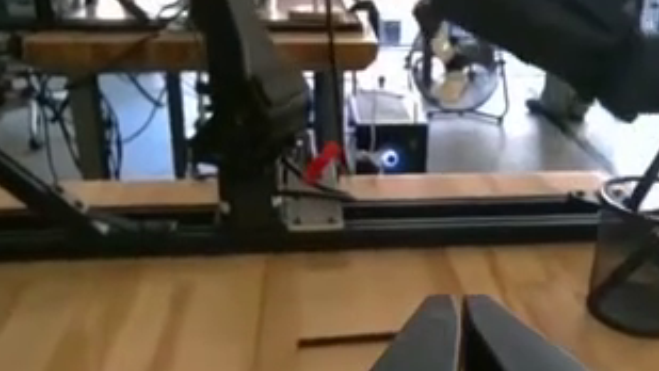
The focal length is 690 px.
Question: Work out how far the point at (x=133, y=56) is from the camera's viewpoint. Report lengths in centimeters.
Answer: It's about 163.6 centimeters away.

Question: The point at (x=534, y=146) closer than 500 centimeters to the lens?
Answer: Yes.

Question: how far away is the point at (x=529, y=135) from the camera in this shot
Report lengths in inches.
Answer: I'd say 140.3 inches.

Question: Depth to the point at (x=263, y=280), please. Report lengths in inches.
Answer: 23.4 inches, roughly.

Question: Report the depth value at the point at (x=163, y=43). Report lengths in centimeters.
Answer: Its depth is about 163.1 centimeters.

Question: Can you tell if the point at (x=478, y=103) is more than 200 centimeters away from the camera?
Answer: Yes.

